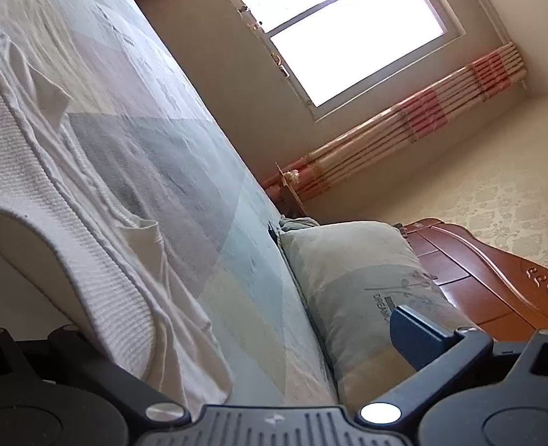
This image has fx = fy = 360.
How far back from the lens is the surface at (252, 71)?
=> Somewhere near 229.7 centimeters.
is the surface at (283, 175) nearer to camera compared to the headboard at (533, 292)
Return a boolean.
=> False
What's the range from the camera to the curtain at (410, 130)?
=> I'd estimate 230.0 centimeters.
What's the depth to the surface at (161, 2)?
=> I'd estimate 210.9 centimeters.
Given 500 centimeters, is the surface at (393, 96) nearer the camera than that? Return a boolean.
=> True
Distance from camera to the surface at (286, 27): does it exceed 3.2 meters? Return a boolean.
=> False
